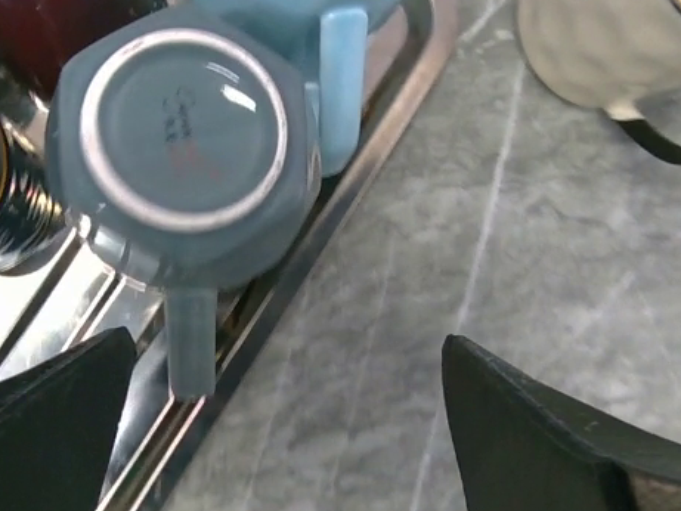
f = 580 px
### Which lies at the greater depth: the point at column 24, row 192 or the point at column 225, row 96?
point at column 24, row 192

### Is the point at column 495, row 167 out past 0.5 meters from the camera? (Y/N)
N

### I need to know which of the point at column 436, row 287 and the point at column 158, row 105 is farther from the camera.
point at column 436, row 287

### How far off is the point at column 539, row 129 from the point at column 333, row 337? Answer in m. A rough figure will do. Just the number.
0.14

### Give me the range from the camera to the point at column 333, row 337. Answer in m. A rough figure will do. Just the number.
0.26

